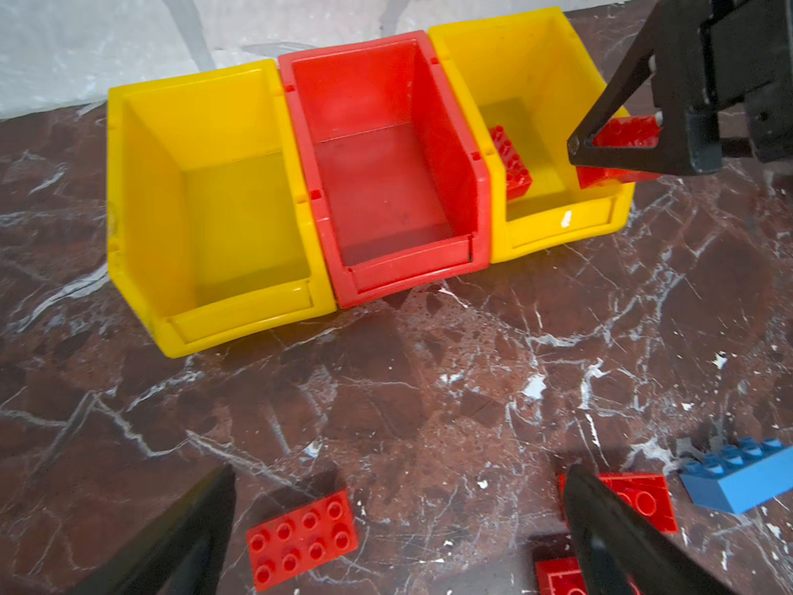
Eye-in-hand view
From the camera, which is not to the left of the other, the blue lego @ (732, 482) or the red lego @ (306, 538)? the blue lego
If the blue lego @ (732, 482) tows the red lego @ (306, 538) behind it, which way is the pair heading in the image, right or left? right
